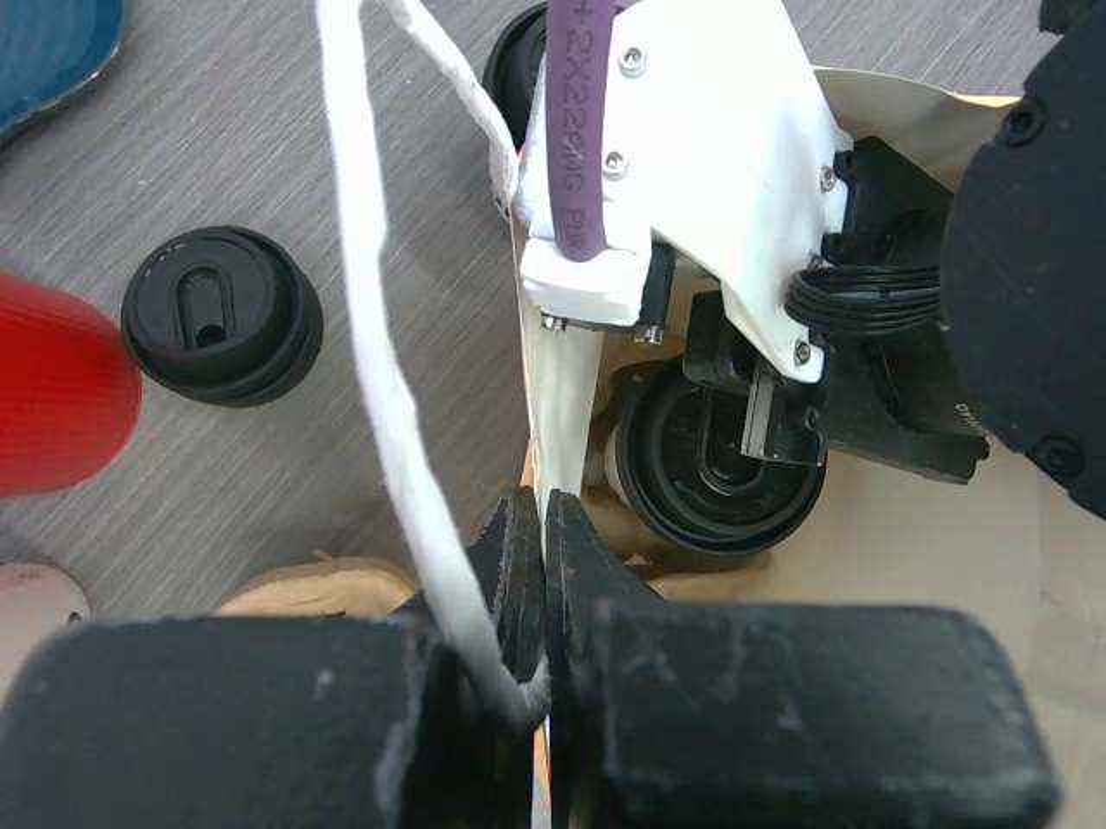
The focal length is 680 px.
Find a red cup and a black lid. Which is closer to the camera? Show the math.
Red cup: pixel (71, 384), depth ≈ 28.6 cm
Black lid: pixel (220, 310), depth ≈ 32.0 cm
Depths: 28.6 < 32.0
Closer to the camera: red cup
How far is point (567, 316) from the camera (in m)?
0.124
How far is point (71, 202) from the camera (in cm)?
34.7
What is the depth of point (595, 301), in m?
0.115
